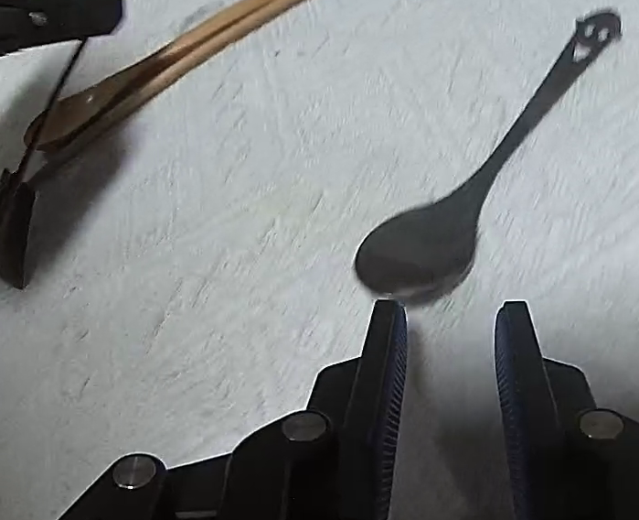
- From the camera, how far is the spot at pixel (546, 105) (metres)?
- Around 0.160 metres.
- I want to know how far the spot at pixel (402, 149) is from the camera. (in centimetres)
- 17.0 centimetres or so.
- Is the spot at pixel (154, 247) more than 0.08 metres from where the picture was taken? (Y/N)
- Y
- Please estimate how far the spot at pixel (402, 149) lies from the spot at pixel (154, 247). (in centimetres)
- Roughly 8.8 centimetres in a straight line.
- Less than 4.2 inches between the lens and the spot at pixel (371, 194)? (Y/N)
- N
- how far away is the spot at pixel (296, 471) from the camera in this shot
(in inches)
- It's roughly 3.0 inches from the lens.
